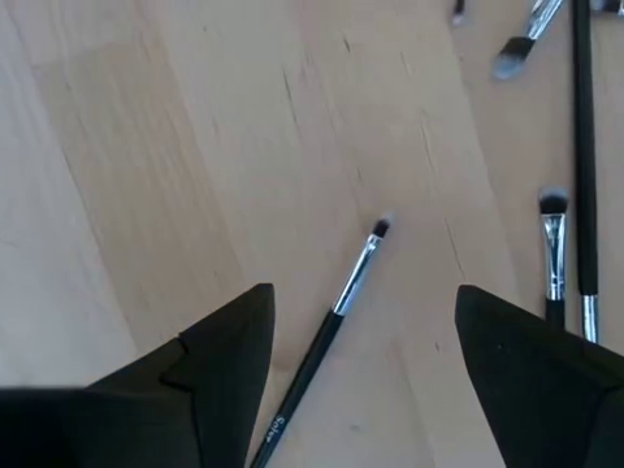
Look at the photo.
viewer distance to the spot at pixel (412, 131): 0.144 metres
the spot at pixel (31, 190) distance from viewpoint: 0.154 metres
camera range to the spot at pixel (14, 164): 0.153 metres
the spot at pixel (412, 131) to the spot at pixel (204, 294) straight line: 0.094 metres
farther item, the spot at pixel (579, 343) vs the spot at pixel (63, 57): the spot at pixel (63, 57)
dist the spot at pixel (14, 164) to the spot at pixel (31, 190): 0.011 metres
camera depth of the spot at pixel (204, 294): 0.156 metres
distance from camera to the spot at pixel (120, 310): 0.158 metres
